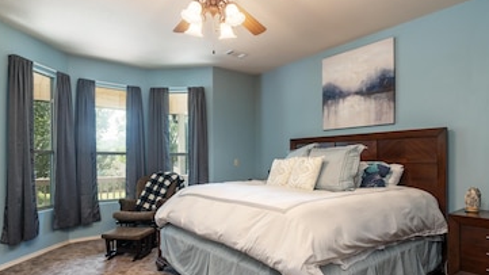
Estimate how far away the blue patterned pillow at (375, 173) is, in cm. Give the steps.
Opposite edges: (361, 173), (391, 173)
Real size ≈ 31.6 cm
Apparent size = 391 − 361 = 30 px
Focal length ≈ 310 px
Depth = focal length × real size ÷ apparent size = 310 × 31.6 ÷ 30 = 326.5 cm
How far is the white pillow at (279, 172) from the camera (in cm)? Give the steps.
Opposite edges: (284, 158), (275, 185)
Real size ≈ 30.8 cm
Apparent size = √((284 − 275)² + (185 − 158)²) = 28 px
Depth = focal length × real size ÷ apparent size = 310 × 30.8 ÷ 28 = 341.0 cm
